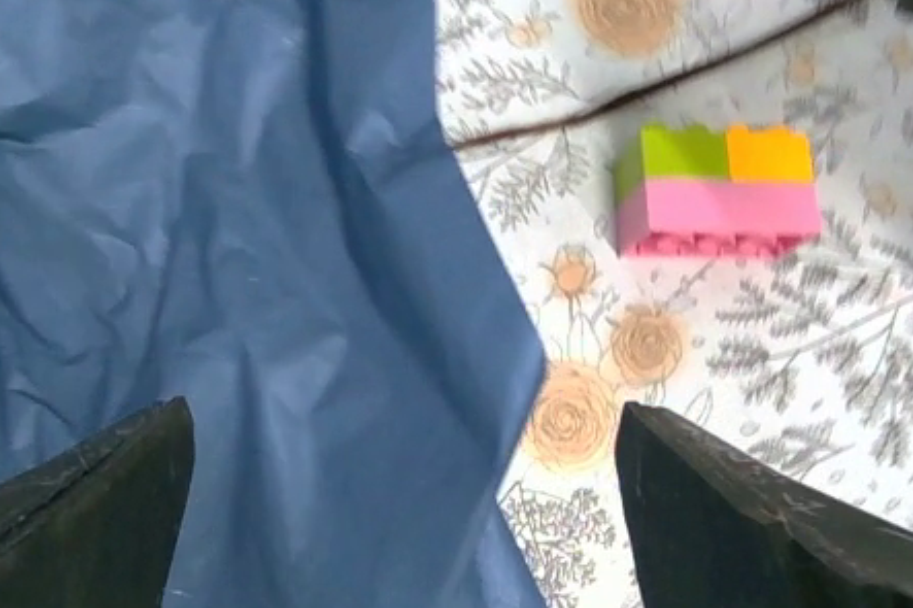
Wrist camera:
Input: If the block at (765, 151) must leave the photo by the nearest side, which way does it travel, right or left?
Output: Right.
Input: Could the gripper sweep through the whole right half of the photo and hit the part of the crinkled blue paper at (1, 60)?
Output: No.
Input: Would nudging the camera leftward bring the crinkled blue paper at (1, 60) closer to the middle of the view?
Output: Yes.
